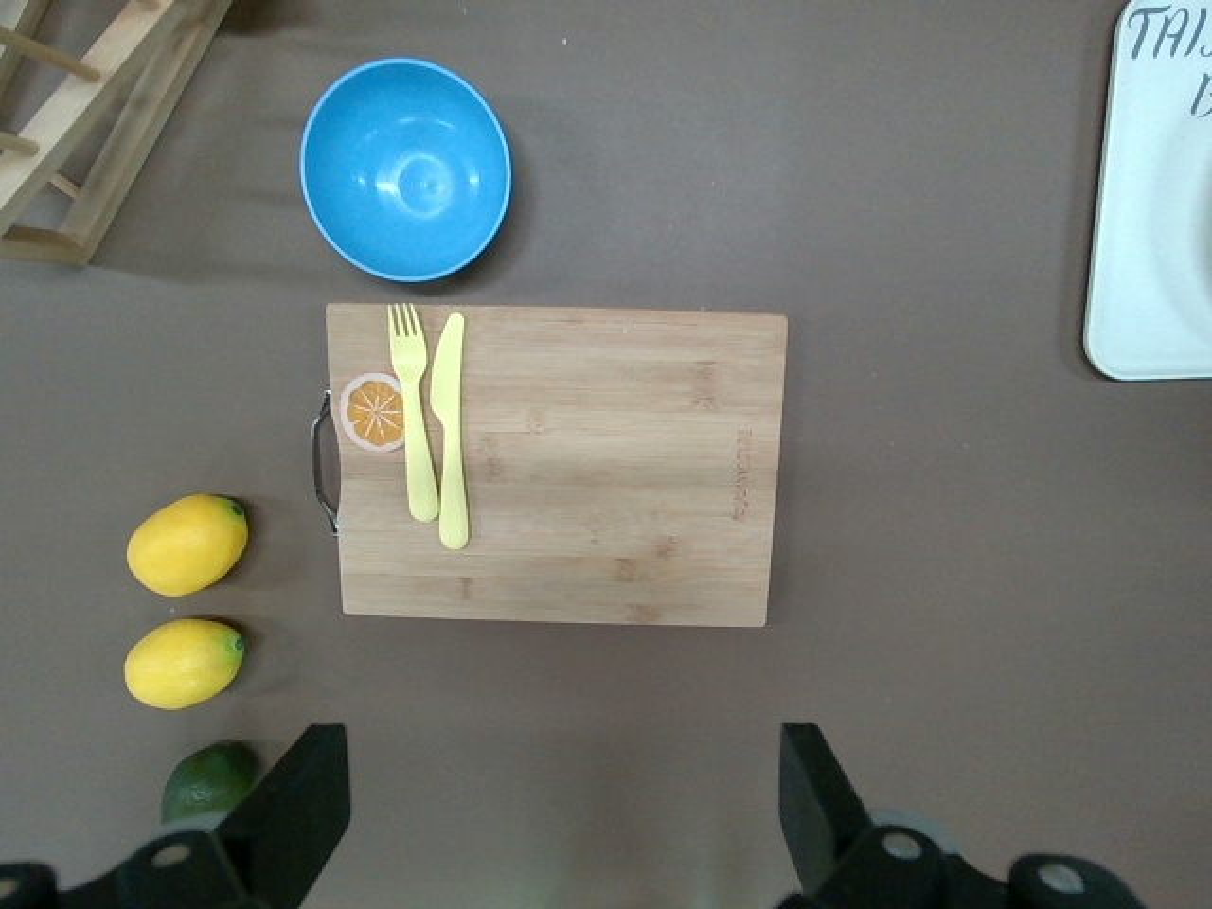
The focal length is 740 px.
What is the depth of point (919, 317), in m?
0.530
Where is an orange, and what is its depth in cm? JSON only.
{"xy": [372, 406], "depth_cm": 52.8}
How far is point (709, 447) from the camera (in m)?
0.536
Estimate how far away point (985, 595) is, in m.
0.573
